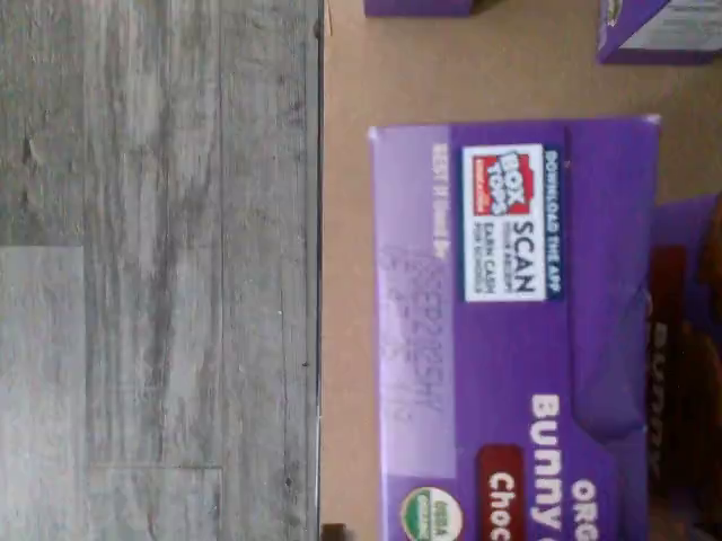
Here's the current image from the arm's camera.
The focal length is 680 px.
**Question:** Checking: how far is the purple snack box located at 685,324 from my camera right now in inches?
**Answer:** 8.6 inches

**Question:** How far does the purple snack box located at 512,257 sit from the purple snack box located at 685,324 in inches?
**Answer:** 5.4 inches

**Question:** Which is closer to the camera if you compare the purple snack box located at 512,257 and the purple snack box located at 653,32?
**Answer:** the purple snack box located at 512,257

